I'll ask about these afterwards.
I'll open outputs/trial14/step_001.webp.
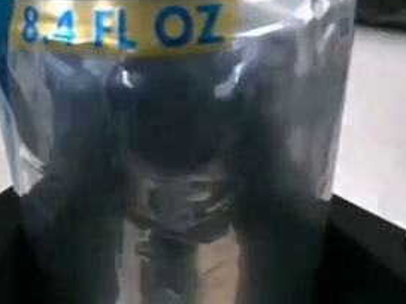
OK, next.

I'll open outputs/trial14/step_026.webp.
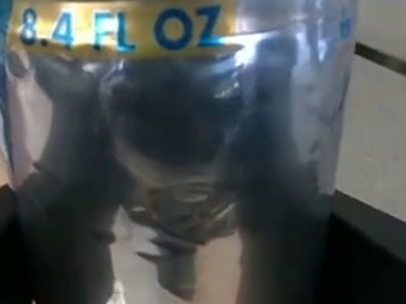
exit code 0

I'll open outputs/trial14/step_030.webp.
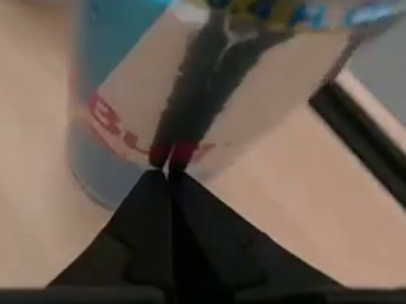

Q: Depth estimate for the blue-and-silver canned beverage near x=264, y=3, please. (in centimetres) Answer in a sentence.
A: The camera is separated from the blue-and-silver canned beverage near x=264, y=3 by 6.3 cm.
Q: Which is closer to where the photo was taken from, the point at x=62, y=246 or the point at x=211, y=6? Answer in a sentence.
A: From the camera's viewpoint, the closer of the point at x=62, y=246 and the point at x=211, y=6 is the point at x=211, y=6.
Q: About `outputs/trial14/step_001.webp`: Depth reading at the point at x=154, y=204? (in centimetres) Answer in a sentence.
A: The z-distance from the camera to the point at x=154, y=204 is 6.6 cm.
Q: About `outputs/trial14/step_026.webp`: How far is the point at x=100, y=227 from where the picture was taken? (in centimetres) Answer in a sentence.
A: The picture puts the point at x=100, y=227 at a depth of 7.0 cm.
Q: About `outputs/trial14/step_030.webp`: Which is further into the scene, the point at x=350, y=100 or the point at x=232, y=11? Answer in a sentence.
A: From the camera's viewpoint, the farther of the point at x=350, y=100 and the point at x=232, y=11 is the point at x=350, y=100.
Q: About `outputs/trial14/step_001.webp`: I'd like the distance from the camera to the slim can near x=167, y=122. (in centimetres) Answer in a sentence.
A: Along the camera's viewing axis, the slim can near x=167, y=122 is 6.2 cm out.
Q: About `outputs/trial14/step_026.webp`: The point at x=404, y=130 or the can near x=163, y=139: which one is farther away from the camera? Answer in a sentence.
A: Comparing how far the point at x=404, y=130 and the can near x=163, y=139 are from the camera, the farther is the point at x=404, y=130.
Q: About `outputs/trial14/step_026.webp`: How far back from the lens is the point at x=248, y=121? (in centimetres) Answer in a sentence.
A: Measured from the camera, the point at x=248, y=121 is 6.6 cm away.
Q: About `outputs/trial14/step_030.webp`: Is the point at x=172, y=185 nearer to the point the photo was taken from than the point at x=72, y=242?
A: yes
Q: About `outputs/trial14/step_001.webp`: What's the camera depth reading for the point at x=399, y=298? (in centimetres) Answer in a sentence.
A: The distance from the camera to the point at x=399, y=298 is 7.1 cm.
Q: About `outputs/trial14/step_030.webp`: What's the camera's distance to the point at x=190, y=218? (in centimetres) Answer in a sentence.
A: From where the picture was taken, the point at x=190, y=218 is about 8.2 cm away.
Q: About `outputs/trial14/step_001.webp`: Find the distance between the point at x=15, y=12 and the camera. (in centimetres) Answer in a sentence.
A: The estimated depth of the point at x=15, y=12 from the camera is 5.9 cm.
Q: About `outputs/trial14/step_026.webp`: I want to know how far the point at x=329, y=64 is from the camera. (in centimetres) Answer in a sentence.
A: Along the camera's viewing axis, the point at x=329, y=64 is 7.1 cm out.
